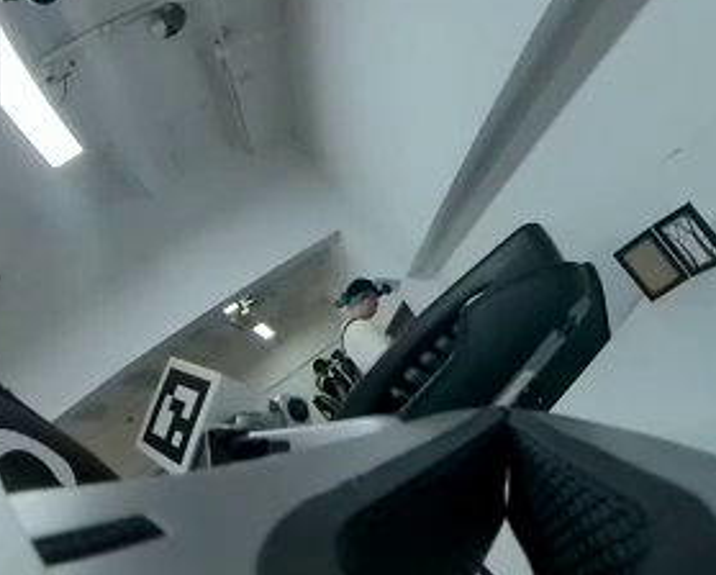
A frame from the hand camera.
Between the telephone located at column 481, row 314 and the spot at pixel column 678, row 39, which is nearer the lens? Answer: the telephone located at column 481, row 314
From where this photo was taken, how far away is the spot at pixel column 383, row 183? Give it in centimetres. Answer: 215.2 cm
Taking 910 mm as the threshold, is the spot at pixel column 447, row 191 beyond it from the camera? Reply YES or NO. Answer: YES
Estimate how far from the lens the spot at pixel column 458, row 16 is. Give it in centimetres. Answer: 93.9 cm
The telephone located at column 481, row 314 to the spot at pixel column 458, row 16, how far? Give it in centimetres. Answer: 111.2 cm
